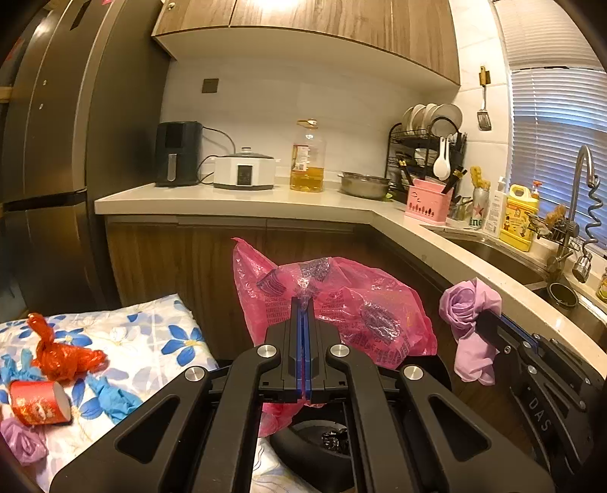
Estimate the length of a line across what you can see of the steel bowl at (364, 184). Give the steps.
True size ≈ 23.8 cm
Edge pixels: (340, 182), (388, 190)
Size in pixels = sqrt((388 - 340)^2 + (190 - 182)^2) = 49 px
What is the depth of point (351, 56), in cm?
84.4
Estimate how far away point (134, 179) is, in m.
0.84
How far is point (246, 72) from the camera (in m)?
0.96
